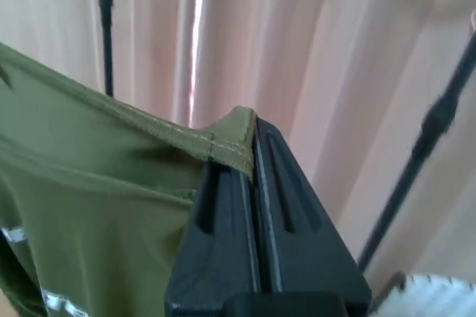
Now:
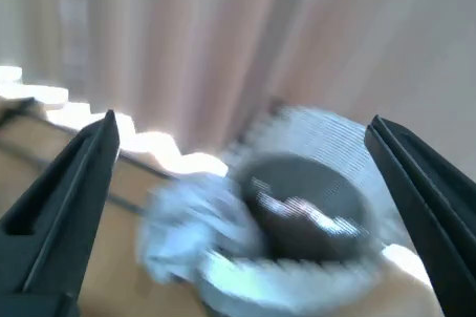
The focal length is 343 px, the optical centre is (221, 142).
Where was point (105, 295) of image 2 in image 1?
out of view
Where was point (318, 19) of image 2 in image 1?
[438, 173]
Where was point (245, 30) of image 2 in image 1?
[353, 175]
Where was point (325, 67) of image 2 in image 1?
[450, 222]
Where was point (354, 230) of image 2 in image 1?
out of view
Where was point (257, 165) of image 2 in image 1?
out of view
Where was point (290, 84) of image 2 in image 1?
[406, 234]
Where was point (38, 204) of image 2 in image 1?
on the gripper
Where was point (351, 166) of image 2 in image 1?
out of view
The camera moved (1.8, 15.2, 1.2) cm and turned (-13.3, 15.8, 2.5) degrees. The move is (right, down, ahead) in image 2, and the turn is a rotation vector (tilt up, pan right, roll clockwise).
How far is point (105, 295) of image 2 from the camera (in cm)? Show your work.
In image 1: out of view, so can't triangulate
Estimated depth ≈ 83.2 cm
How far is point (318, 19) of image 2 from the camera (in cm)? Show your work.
In image 1: (438, 173)
Lens distortion: small
Without the rotation = (438, 173) rotated by (13.3, -15.8, -2.5) degrees = (323, 87)
Parallax in y = 87 - 19 = 68 px
Pixels from centre = 87 - 142 = -55 px
Depth = (focal length × move down - pixels from centre × move ahead) / parallax = (343 × 15.2 - (-55) × 1.2) / 68 = (5213.6 - (-66)) / 68 = 5279.6 / 68 = 77.6 cm
